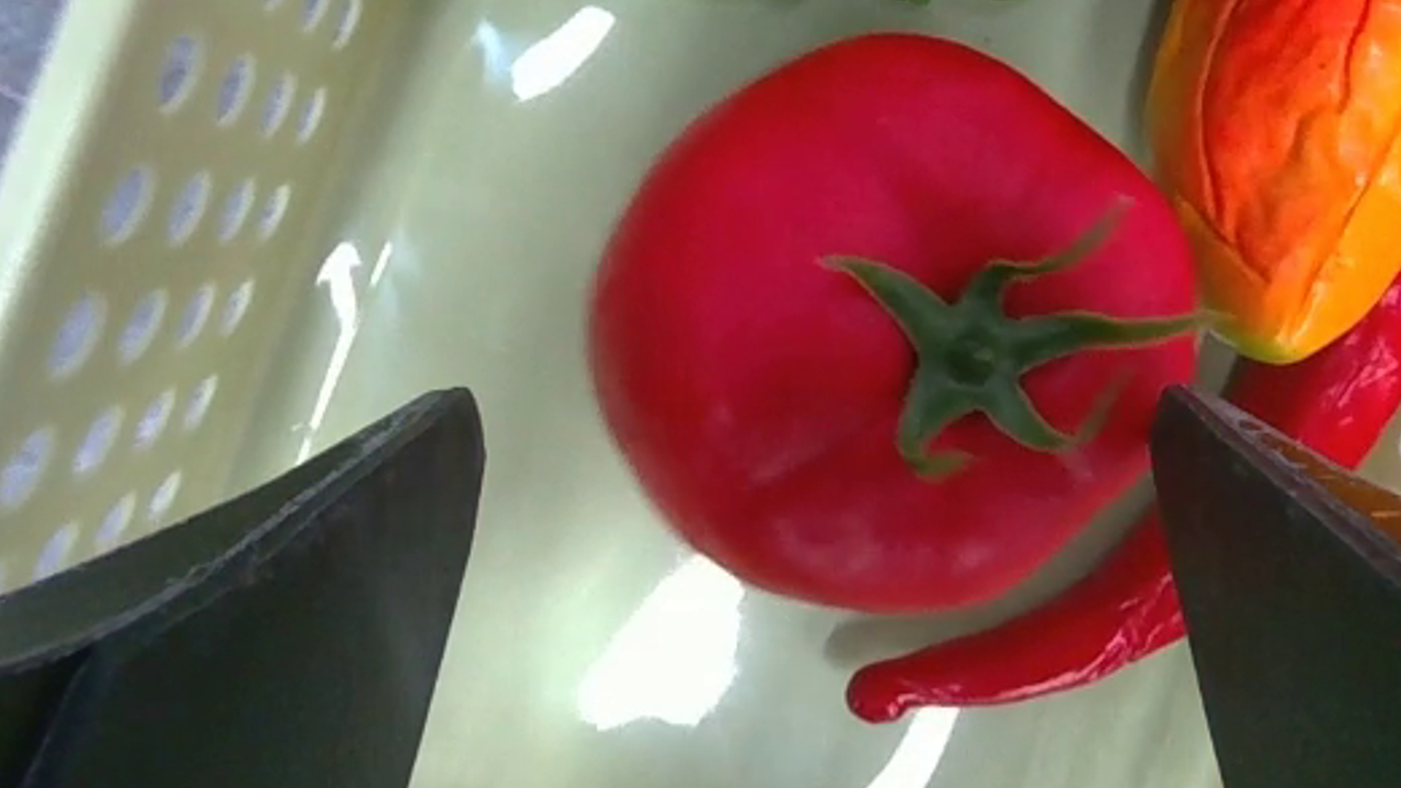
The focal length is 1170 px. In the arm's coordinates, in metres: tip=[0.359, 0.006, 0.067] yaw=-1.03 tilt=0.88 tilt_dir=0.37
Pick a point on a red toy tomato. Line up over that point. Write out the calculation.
Red toy tomato: pixel (894, 286)
Spot straight below the gripper: (815, 420)
Error right in the picture ≈ 0.008 m
Error up in the picture ≈ 0.017 m
Picture right, in the arm's axes = (cos(yaw), sin(yaw)) = (cos(-1.03), sin(-1.03)) = (0.515, -0.857)
Picture up, in the arm's axes = (-sin(yaw), cos(yaw)) = (0.857, 0.515)
Move = error right * picture right + error up * picture up = 0.008 * (0.515, -0.857) + 0.017 * (0.857, 0.515) = (0.019, 0.002) m
Target = tip + move = (0.359, 0.006) + (0.019, 0.002) = (0.378, 0.008) m
Distance to move = sqrt(0.019^2 + 0.002^2) = 0.019 m
Lined up before the move (within 0.02 m)? 0.019 < 0.02, so yes
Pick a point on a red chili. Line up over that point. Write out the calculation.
Red chili: pixel (1321, 399)
Spot straight below the gripper: (815, 420)
Error right in the picture ≈ 0.093 m
Error up in the picture ≈ -0.004 m
Picture right, in the arm's axes = (cos(yaw), sin(yaw)) = (cos(-1.03), sin(-1.03)) = (0.515, -0.857)
Picture up, in the arm's axes = (-sin(yaw), cos(yaw)) = (0.857, 0.515)
Move = error right * picture right + error up * picture up = 0.093 * (0.515, -0.857) + (-0.004) * (0.857, 0.515) = (0.044, -0.082) m
Target = tip + move = (0.359, 0.006) + (0.044, -0.082) = (0.403, -0.076) m
Distance to move = sqrt(0.044^2 + (-0.082)^2) = 0.093 m
Lined up before the move (within 0.02 m)? 0.093 >= 0.02, so no
